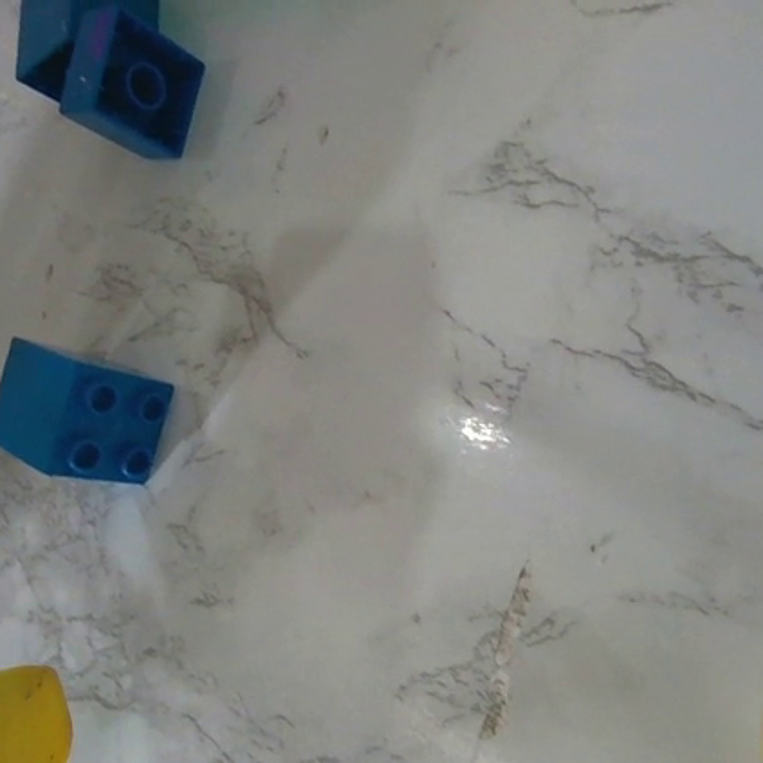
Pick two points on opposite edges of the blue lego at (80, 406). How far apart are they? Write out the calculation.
True span ~ 3.2 cm
Edge pixels: (61, 474), (94, 362)
Apparent span = sqrt((94 - 61)**2 + (474 - 362)**2) = 117 px
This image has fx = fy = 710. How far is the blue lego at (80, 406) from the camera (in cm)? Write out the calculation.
Distance from the camera = focal length * true span / apparent span = 710 * 3.2 / 117 = 19.4 cm
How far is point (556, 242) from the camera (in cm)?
14.6
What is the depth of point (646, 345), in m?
0.133
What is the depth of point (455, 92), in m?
0.167
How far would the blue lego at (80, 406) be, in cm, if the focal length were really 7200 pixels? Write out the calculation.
Distance from the camera = focal length * true span / apparent span = 7200 * 3.2 / 117 = 196.9 cm
